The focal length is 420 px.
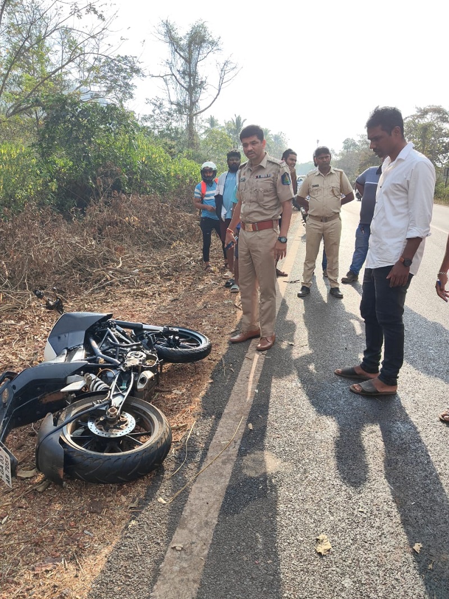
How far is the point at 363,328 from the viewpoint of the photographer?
16.3 ft

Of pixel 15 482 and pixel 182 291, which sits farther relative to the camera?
pixel 182 291

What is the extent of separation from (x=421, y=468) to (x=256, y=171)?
3.02 meters

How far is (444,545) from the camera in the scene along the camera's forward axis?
2020 millimetres

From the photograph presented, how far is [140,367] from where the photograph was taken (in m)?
3.05

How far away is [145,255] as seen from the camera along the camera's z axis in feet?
26.4

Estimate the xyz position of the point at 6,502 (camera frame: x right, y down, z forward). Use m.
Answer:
(-1.24, 1.15, 2.37)

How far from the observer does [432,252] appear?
9383mm

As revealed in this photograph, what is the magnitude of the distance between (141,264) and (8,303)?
2.45 metres

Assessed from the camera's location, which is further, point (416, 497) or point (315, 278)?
point (315, 278)

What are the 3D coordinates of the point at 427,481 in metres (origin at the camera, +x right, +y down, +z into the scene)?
(1.19, 1.07, 2.45)

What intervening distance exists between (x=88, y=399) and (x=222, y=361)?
5.57 ft

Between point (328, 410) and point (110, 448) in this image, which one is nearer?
point (110, 448)

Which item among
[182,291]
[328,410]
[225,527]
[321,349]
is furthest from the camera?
[182,291]

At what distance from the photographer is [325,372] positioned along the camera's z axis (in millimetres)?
3895

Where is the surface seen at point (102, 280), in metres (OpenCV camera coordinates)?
(-1.96, -0.30, 6.71)

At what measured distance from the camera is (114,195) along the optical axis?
10117 millimetres

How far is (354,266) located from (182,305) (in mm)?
3027

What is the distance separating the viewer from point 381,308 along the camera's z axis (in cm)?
330

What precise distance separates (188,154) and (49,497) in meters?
24.5

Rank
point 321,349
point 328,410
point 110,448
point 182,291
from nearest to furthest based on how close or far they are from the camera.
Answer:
point 110,448
point 328,410
point 321,349
point 182,291

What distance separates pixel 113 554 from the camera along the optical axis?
2004 mm

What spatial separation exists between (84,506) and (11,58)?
13.8 meters
